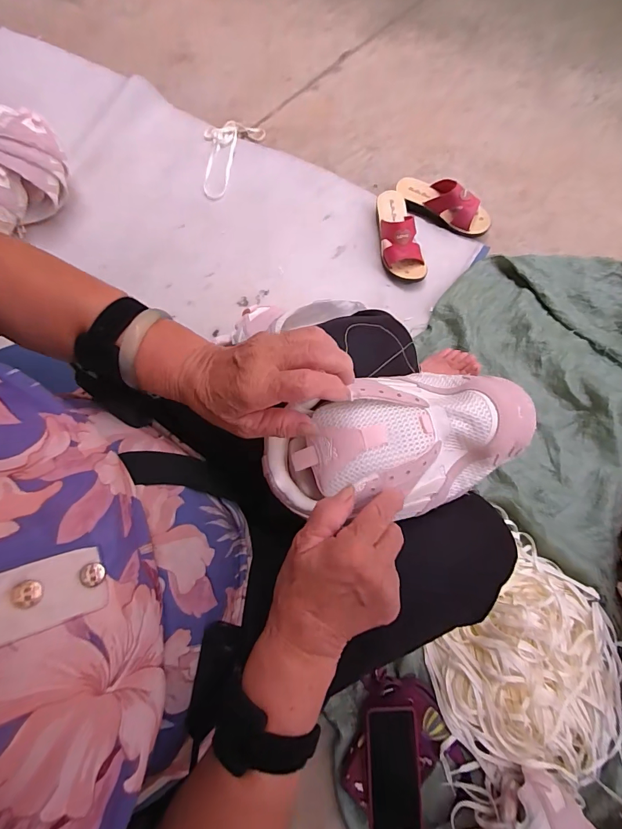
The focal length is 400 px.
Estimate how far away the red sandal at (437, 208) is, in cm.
91.3
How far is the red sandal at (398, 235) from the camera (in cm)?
89.2
